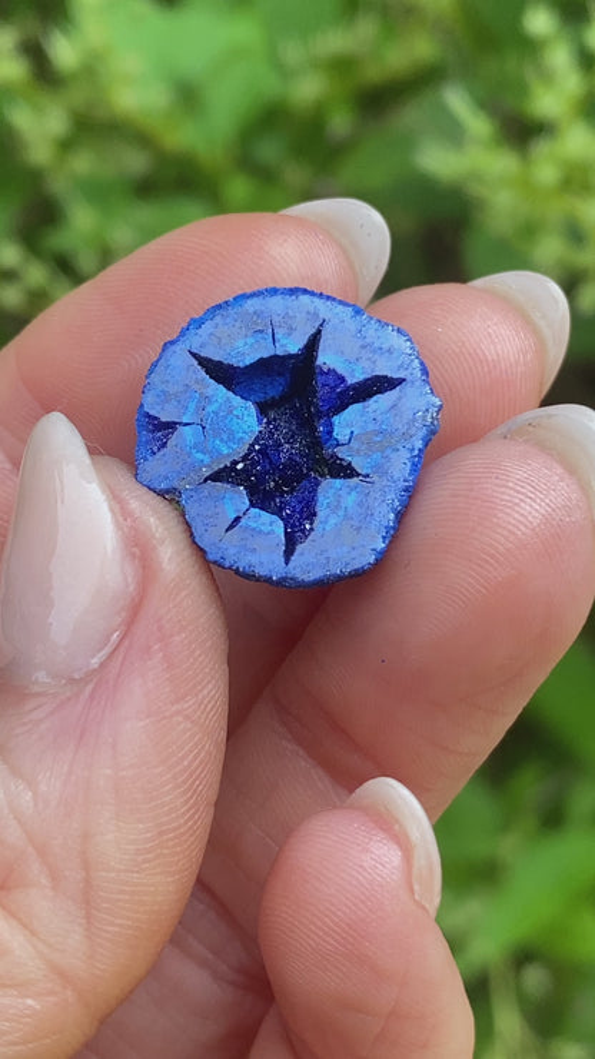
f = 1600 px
### Before I do anything, I need to know how wide the blue azurite crystal is.
around 23 millimetres

### Find the depth of the blue azurite crystal.
around 126 millimetres

